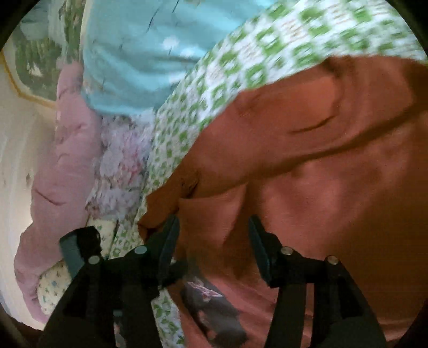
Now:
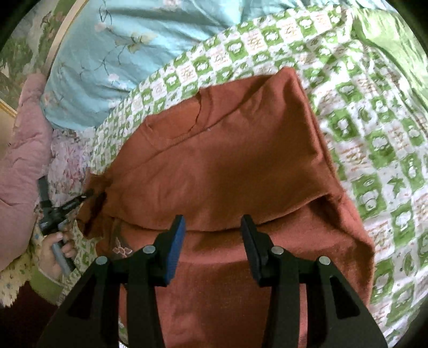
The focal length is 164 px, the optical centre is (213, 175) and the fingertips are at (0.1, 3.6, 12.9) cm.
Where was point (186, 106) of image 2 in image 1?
[310, 82]
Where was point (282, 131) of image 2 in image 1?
out of view
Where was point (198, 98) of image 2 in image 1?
[330, 72]
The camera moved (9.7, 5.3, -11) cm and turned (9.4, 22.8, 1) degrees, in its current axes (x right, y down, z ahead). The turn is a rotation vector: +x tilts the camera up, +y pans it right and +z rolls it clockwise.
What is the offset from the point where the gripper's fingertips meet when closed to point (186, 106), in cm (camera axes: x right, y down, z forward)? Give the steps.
Match in image 1: (310, 82)
Lens distortion: too large to triangulate
Estimated depth ≈ 28.8 cm
Right of the camera ≈ -5.1 cm
Down from the camera ≈ -13.0 cm
Offset = (right, down, depth) - fingertips = (-5.1, -13.0, 28.8) - (0.1, 3.6, 12.9) = (-5.2, -16.6, 15.9) cm
Between the fingers? no
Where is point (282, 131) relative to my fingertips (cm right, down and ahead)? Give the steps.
Match in image 1: out of view, so can't triangulate
Estimated depth ≈ 17.9 cm
Right of the camera ≈ 8.3 cm
Down from the camera ≈ -5.3 cm
Offset = (right, down, depth) - fingertips = (8.3, -5.3, 17.9) - (0.1, 3.6, 12.9) = (8.2, -8.9, 5.0) cm
Between the fingers? no
